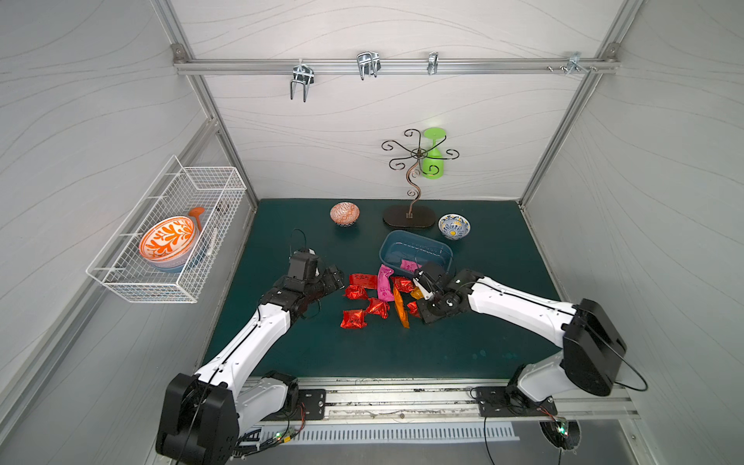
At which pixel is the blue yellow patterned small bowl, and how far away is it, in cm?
(456, 226), 113.5 cm
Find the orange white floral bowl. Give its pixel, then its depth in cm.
(168, 243), 65.4 cm
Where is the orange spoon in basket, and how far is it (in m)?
(197, 211), 0.760 m
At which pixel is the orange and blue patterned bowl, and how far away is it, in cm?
(344, 213), 117.7 cm
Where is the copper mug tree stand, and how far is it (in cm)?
(409, 216), 117.1 cm
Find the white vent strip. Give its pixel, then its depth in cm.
(281, 433), 69.4 cm
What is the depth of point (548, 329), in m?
0.472
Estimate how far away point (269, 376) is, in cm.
65.3
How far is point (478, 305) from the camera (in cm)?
57.0
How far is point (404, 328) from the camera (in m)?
0.888
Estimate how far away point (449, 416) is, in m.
0.744
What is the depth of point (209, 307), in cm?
93.7
